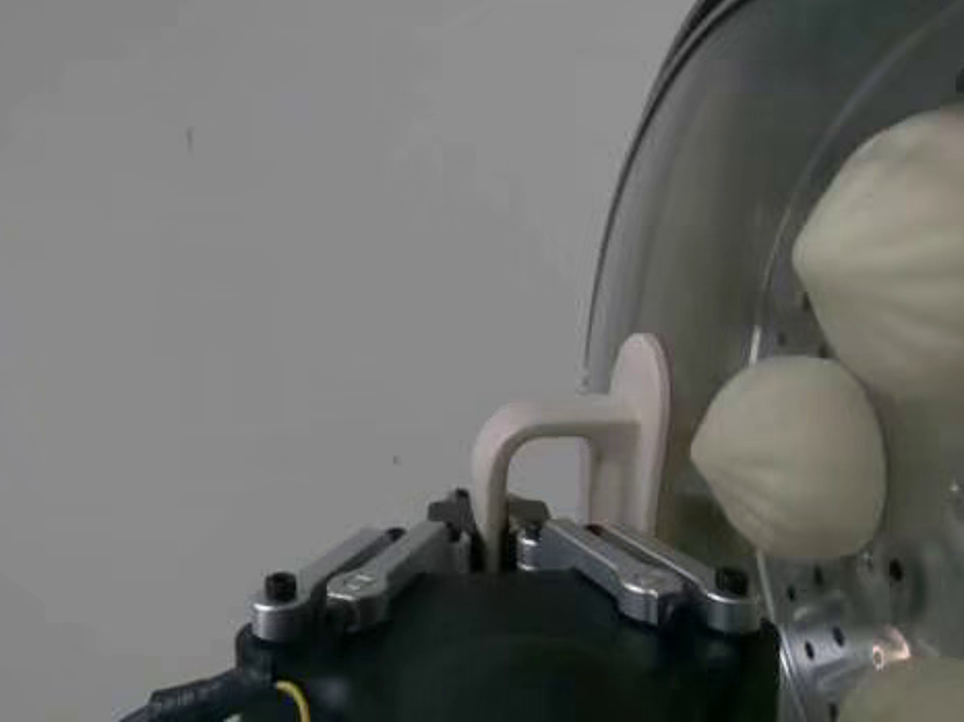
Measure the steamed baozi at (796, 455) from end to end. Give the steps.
Physical size ≈ 7.2 cm
Edges: (744, 371), (856, 553)
Apparent size = √((856 - 744)² + (553 - 371)²) = 214 px
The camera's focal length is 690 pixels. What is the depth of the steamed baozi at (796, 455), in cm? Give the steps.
Depth = focal length · physical size / apparent size = 690 · 7.2 / 214 = 23.2 cm
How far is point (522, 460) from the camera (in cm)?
50.2
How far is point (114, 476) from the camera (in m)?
0.487
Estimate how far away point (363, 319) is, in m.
0.477
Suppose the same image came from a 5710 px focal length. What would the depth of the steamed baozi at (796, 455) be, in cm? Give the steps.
Depth = focal length · physical size / apparent size = 5710 · 7.2 / 214 = 192.1 cm
